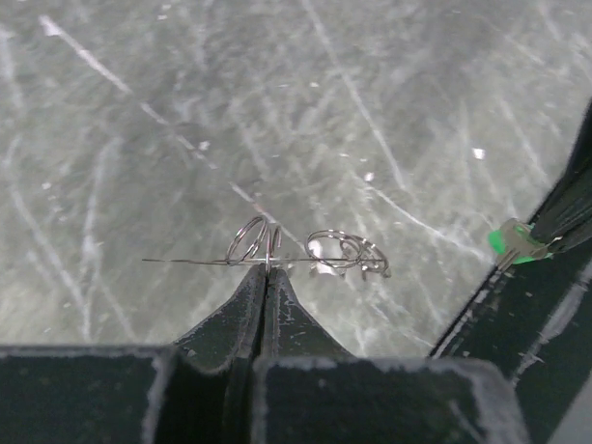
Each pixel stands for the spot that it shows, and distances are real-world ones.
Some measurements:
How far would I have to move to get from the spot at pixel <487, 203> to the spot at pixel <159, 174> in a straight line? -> I'd say 28.4 centimetres.
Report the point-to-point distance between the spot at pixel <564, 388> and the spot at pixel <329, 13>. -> Somewhere around 38.6 centimetres.
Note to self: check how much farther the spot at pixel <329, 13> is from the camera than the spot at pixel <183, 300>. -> The spot at pixel <329, 13> is farther by 5.7 centimetres.
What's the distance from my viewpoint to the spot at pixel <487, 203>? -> Approximately 37.3 centimetres.
